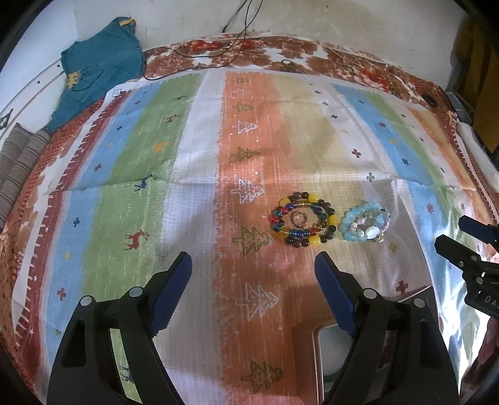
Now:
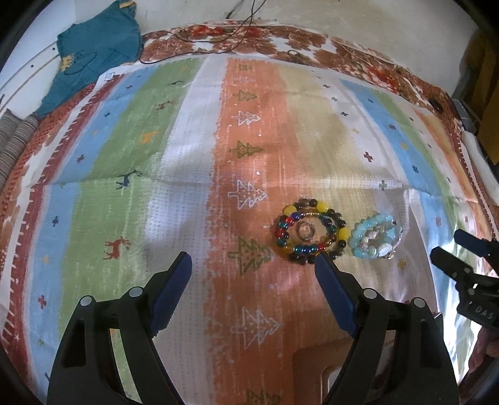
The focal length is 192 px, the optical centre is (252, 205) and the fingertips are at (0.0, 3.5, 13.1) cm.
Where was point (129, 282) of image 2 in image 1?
[147, 267]
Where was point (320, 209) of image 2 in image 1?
[311, 200]
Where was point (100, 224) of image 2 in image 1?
[121, 221]
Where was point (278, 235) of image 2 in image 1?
[274, 222]
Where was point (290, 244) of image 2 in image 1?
[285, 229]
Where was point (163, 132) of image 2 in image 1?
[173, 142]
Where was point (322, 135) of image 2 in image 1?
[312, 138]
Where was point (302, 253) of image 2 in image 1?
[296, 237]
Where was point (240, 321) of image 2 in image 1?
[243, 295]
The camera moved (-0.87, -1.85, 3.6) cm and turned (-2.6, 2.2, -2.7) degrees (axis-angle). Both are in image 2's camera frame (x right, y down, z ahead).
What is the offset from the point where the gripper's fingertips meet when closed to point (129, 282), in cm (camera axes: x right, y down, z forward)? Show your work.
In image 1: (147, 267)
Lens distortion: too large to triangulate
Estimated depth ≈ 14.2 cm
Right of the camera ≈ -11.6 cm
Down from the camera ≈ 7.2 cm
From the fingertips = (right, down, depth) - fingertips = (-11.6, 7.2, 14.2) - (0.0, 3.5, 13.1) = (-11.6, 3.7, 1.1) cm
If I closed now, would that point be between the fingertips? no
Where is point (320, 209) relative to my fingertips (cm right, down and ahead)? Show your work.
In image 1: (311, 200)
Lens distortion: small
Corrected for the turn = (311, 200) rotated by (2.6, -2.2, 2.7) degrees = (303, 194)
Shift in x = 303 - 320 = -17 px
Pixels from centre = 303 - 252 = 51 px
Depth = (focal length × move right - pixels from centre × move ahead) / shift = (192 × (-0.87) - 51 × 3.6) / (-17) = (-167.04 - 183.6) / (-17) = -350.64 / (-17) = 20.6 cm
Right of the camera ≈ 7.6 cm
Down from the camera ≈ 0.5 cm
From the fingertips = (right, down, depth) - fingertips = (7.6, 0.5, 20.6) - (0.0, 3.5, 13.1) = (7.6, -3.0, 7.5) cm
If I closed now, would that point be between the fingertips? no
